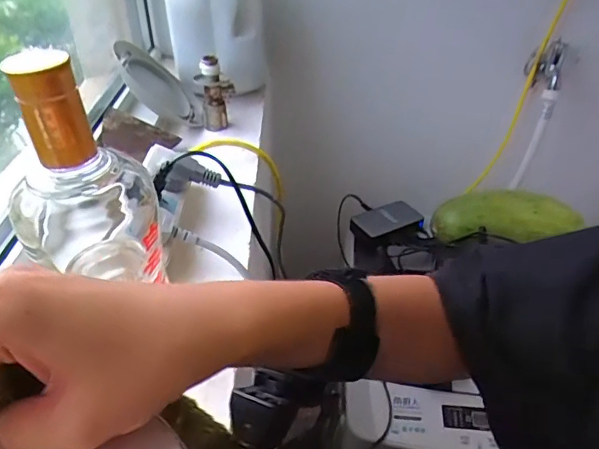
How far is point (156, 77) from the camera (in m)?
0.625
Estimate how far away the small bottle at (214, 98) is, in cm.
62.0
